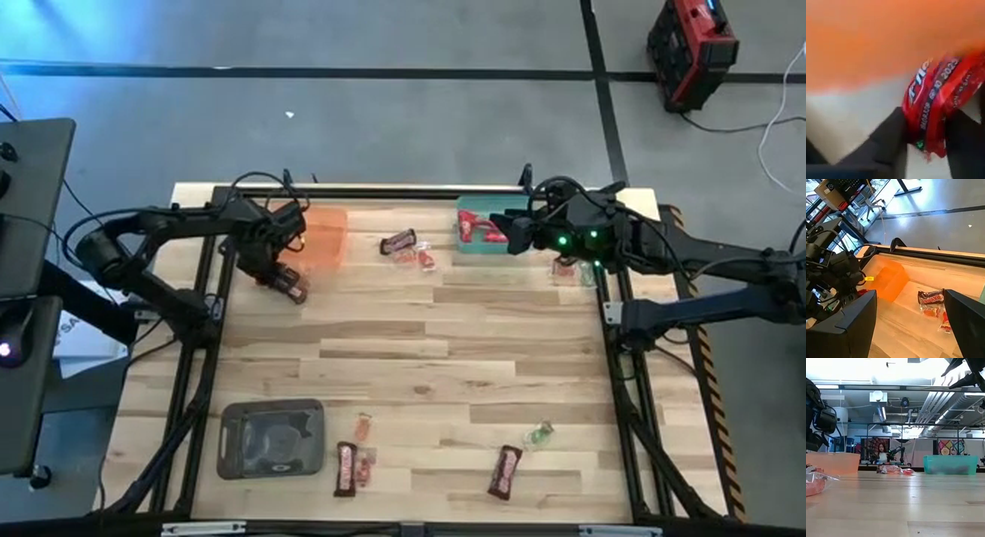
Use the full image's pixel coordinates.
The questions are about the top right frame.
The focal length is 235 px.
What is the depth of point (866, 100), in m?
0.116
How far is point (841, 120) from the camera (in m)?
0.125
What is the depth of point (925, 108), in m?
0.083
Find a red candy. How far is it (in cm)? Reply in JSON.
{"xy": [942, 94], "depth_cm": 8.0}
